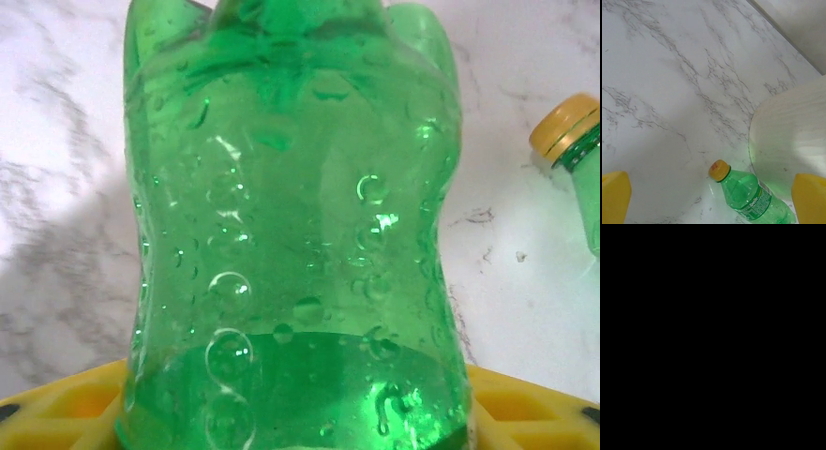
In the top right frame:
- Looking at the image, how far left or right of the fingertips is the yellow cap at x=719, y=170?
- 1.2 cm to the right
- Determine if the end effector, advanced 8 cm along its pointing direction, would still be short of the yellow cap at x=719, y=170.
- yes
